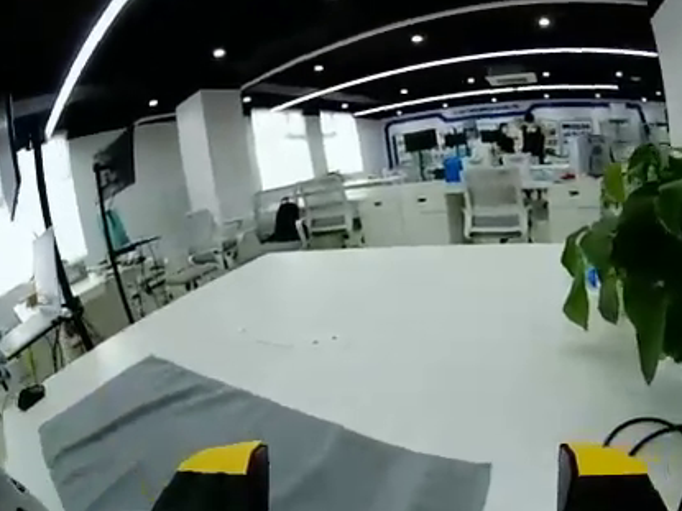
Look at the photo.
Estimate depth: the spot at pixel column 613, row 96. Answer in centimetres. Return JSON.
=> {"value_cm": 444.6}
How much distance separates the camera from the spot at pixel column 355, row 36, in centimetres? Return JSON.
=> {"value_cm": 376.4}
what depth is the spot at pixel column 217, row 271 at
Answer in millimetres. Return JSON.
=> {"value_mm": 3551}
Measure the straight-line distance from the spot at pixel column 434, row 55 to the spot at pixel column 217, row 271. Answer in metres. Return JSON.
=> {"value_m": 4.396}
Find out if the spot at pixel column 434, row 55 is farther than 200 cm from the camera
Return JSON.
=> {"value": true}
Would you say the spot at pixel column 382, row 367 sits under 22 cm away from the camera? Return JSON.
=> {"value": false}
